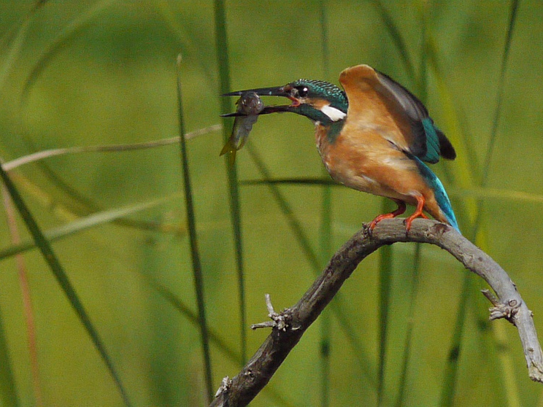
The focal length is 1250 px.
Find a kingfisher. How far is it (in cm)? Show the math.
Pixel: (374, 139)
Opposite edges: (297, 80), (457, 225)
Size in the image = sqrt((457 - 297)^2 + (225 - 80)^2) = 216 px
Physical size ≈ 11.5 cm
Distance = focal length * physical size / size in the image = 1250 * 11.5 / 216 = 66.6 cm
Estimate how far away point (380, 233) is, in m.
0.661
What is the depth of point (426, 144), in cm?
66.9
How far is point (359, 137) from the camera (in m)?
0.662
